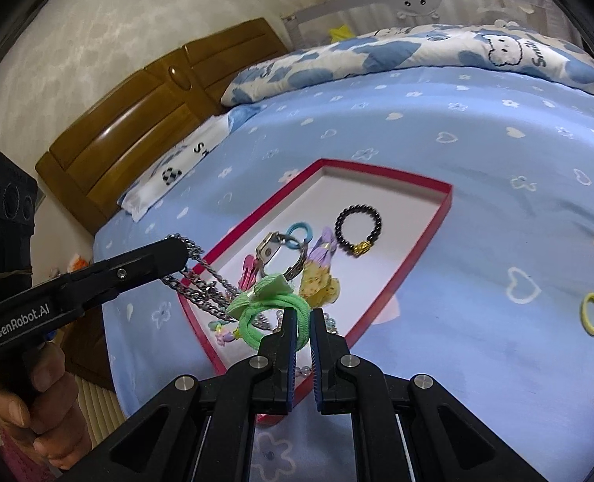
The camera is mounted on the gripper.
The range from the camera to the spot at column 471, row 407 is 10.0 cm.
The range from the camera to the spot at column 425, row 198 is 25.0 cm.
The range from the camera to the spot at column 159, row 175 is 76.5 cm.
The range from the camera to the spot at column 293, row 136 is 55.4 cm.
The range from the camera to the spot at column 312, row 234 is 28.6 cm.
